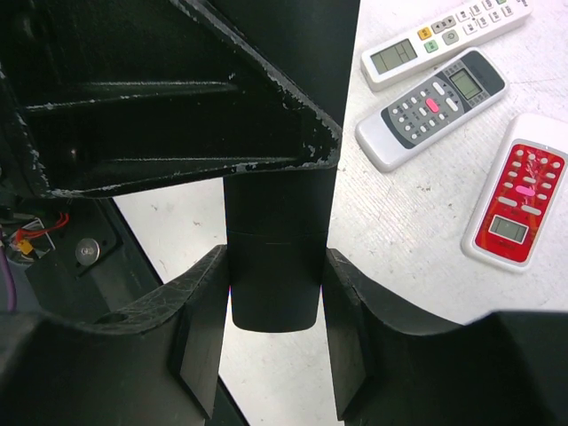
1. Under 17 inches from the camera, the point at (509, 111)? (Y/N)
Y.
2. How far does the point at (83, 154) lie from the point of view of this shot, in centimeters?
9.4
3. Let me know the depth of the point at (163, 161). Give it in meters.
0.097
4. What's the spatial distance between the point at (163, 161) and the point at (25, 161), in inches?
1.3
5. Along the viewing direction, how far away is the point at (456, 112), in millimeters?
306
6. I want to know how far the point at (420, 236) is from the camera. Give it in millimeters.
317
